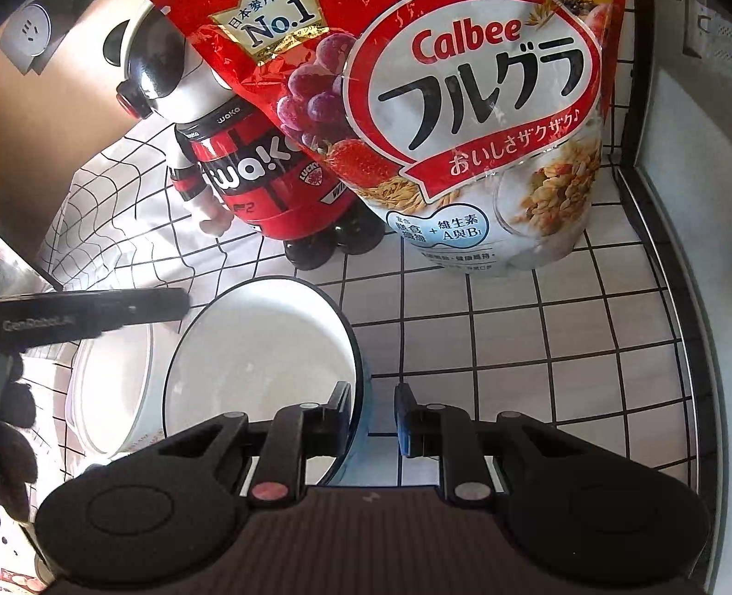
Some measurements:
more distant: the checked cloth at (551, 330) or the spot at pixel (333, 18): The checked cloth at (551, 330).
the blue bowl at (260, 367) distance to camera: 21.7 cm.
farther target (the spot at pixel (424, 179), the spot at pixel (274, 261)): The spot at pixel (274, 261).
farther from camera (the spot at pixel (304, 320) vs the spot at pixel (397, 22)): The spot at pixel (304, 320).
the spot at pixel (628, 160) camera range: 18.0 cm.
the spot at pixel (624, 347) range from camera: 17.0 cm.
the blue bowl at (260, 367) to the checked cloth at (551, 330) straight line: 19.0 cm.
